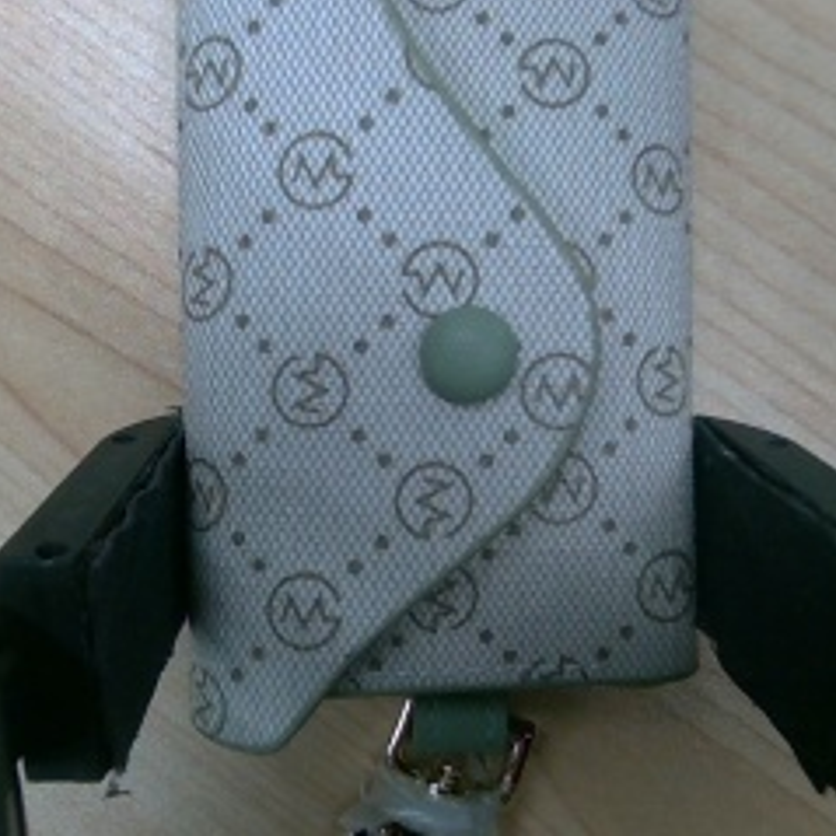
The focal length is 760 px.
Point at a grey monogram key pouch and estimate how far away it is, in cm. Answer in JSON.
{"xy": [438, 348], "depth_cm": 7.3}
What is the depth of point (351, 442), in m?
0.075
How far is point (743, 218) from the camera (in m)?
0.110
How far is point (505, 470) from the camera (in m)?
0.075
